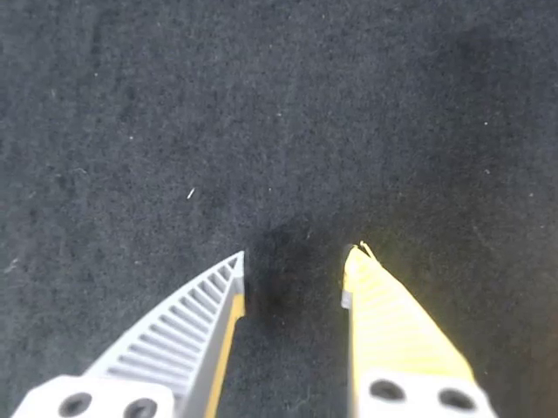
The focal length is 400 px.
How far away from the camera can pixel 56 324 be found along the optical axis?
0.438 feet

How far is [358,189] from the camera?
139mm

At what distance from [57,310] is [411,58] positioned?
0.491 feet

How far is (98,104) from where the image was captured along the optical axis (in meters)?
0.136

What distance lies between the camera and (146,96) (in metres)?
0.137

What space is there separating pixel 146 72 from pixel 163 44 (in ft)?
0.037

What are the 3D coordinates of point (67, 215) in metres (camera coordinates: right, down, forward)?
(-0.068, 0.004, 0.134)

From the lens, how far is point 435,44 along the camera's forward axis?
0.142 metres

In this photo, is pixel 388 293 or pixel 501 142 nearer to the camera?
pixel 388 293

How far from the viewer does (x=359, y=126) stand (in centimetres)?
14.0

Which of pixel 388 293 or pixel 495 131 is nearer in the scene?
pixel 388 293

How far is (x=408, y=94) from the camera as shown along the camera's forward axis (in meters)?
0.141

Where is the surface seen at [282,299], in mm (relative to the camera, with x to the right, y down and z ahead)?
(4, 33, 137)

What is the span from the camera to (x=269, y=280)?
137 mm

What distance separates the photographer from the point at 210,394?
0.086m

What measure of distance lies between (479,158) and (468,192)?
0.013 metres

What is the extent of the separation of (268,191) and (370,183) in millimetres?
36

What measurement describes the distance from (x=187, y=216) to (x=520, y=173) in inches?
4.68

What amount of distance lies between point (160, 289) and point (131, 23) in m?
0.092

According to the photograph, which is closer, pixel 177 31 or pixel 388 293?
pixel 388 293

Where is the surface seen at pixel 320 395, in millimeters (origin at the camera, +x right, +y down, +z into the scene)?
(18, 66, 137)
